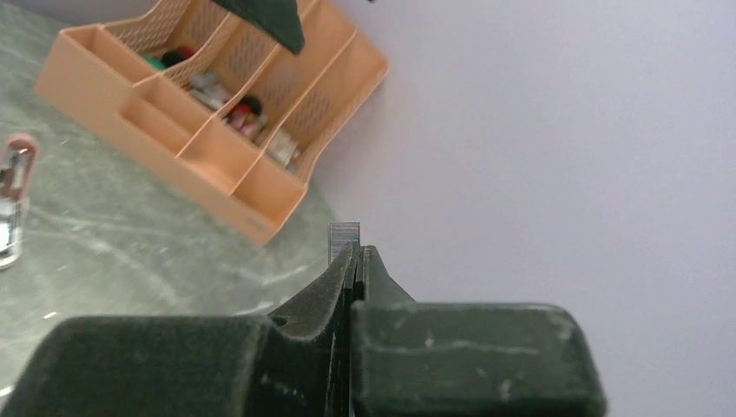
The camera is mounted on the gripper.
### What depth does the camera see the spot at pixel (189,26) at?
68.1 centimetres

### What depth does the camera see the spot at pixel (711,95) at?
49.5 centimetres

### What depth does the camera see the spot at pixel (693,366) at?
50.4 centimetres

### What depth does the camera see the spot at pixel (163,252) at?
42.2 centimetres

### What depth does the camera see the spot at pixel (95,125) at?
45.0 centimetres

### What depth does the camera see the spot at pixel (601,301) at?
55.6 centimetres

